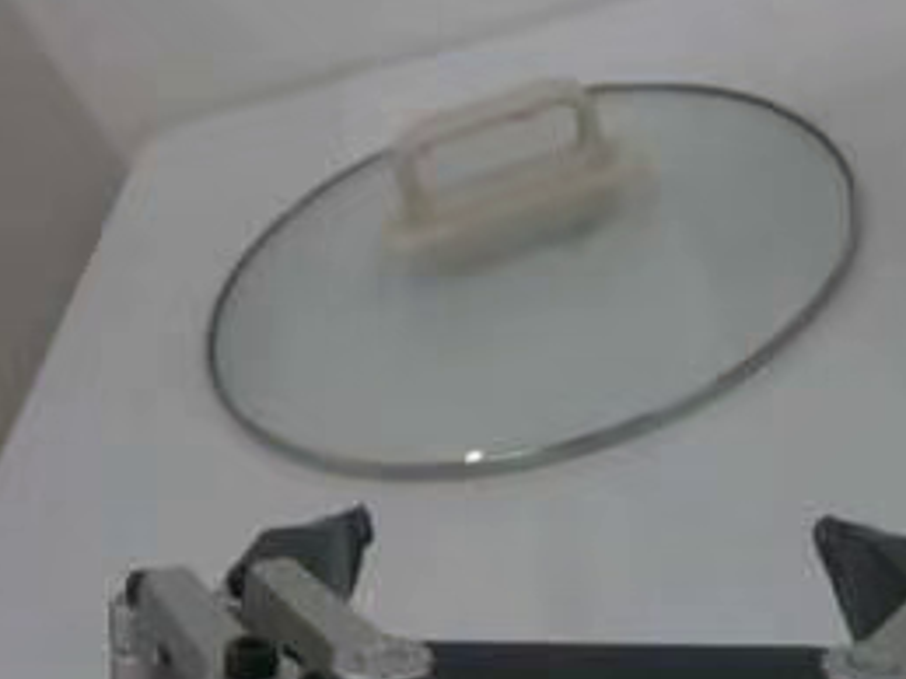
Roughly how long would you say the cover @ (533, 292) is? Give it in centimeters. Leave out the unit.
27.7

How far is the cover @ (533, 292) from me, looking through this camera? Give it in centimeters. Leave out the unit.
46.5

